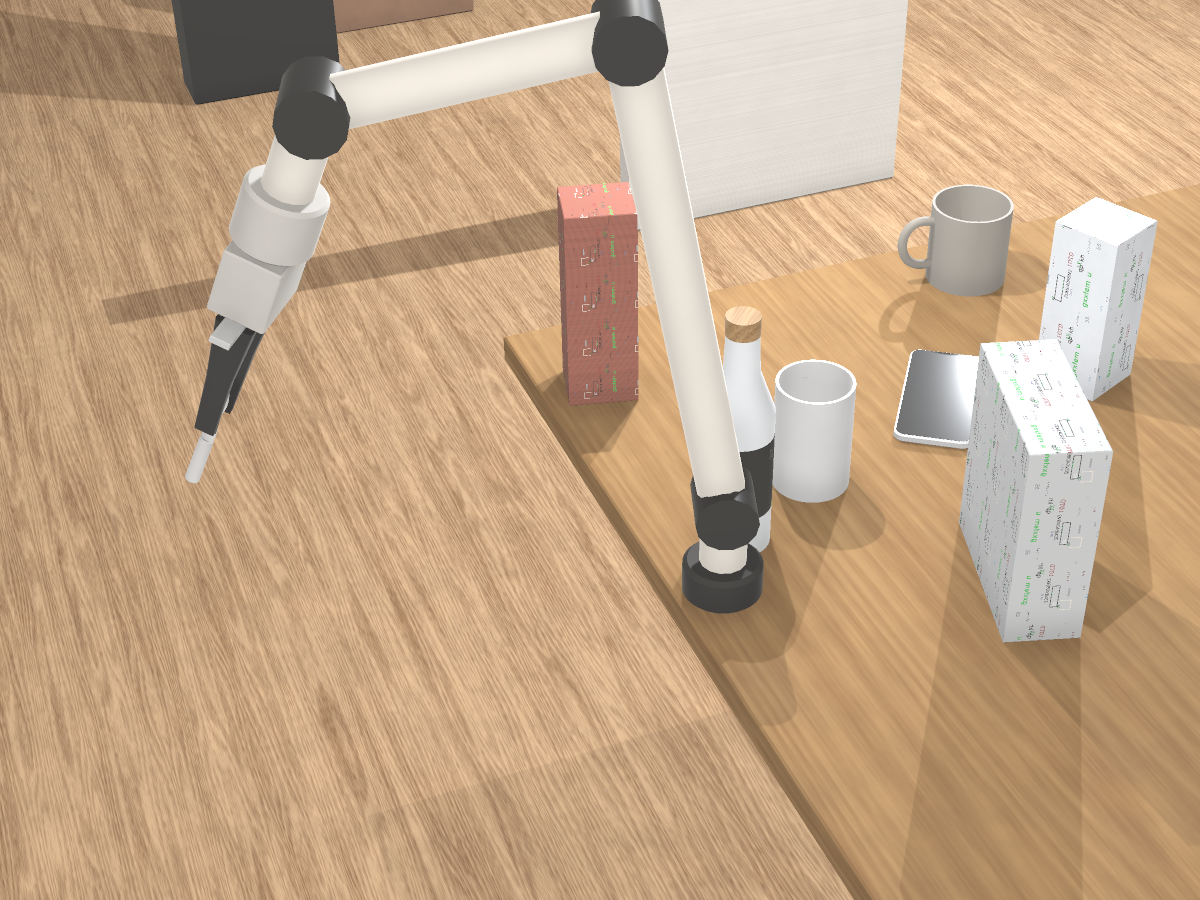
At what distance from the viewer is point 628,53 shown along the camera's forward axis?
1.30 meters

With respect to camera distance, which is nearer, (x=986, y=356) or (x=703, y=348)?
(x=703, y=348)

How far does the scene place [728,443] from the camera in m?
1.52

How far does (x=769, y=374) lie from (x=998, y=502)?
0.39 metres

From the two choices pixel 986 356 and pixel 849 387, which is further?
pixel 849 387

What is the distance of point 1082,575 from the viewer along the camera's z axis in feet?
5.02

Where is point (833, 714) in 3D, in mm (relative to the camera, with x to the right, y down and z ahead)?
(185, 210, 1501)

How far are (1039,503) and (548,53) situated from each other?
1.719 feet

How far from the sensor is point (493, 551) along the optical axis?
2703 mm

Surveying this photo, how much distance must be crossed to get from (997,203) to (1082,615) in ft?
2.01

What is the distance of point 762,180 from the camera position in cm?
348.7

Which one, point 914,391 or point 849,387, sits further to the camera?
point 914,391

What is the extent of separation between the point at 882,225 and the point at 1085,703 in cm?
204.1

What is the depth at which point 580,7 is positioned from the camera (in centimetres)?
428.4

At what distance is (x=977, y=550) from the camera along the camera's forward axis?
163.4 cm

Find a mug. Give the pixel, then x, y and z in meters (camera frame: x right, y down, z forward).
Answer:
(813,430), at (0.189, -0.017, 1.678)

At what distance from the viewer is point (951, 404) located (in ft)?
6.02

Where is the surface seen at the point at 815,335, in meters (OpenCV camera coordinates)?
(0.222, -0.118, 1.954)
